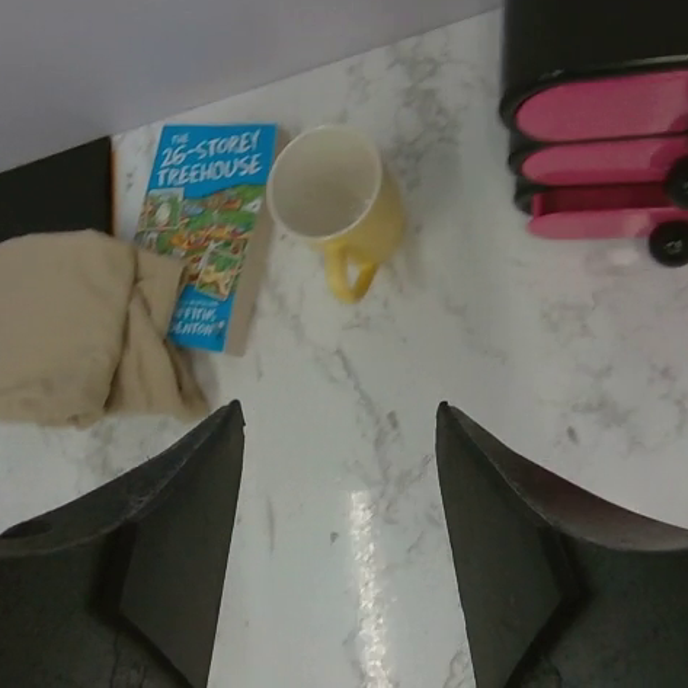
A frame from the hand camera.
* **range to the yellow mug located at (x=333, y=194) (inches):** 16.6
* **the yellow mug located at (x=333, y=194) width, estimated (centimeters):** 7.3
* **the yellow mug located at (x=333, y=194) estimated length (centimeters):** 10.5
